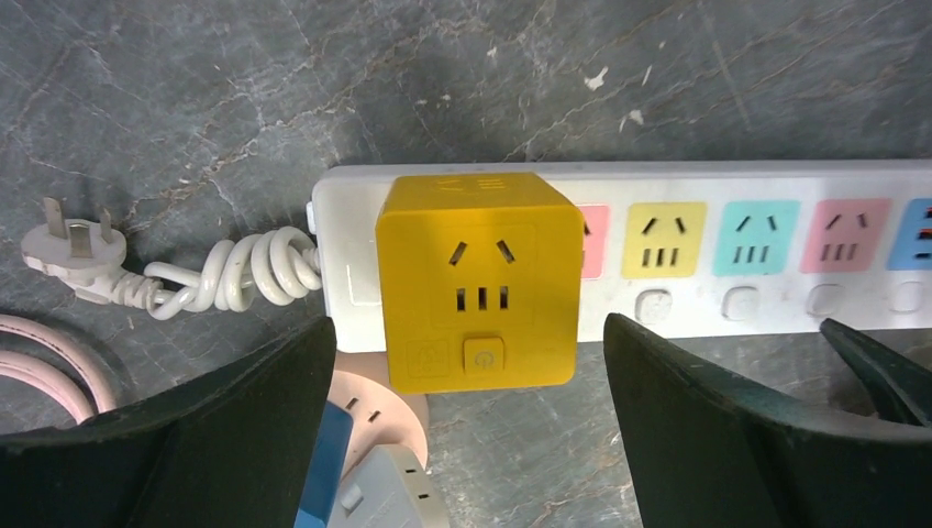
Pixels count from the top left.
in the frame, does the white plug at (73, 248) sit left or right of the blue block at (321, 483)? left
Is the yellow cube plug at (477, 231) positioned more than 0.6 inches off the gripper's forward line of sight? Yes.
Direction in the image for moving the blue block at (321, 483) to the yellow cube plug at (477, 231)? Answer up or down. up
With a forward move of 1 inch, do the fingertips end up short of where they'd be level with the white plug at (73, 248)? Yes.
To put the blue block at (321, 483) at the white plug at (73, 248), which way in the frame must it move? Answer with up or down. up
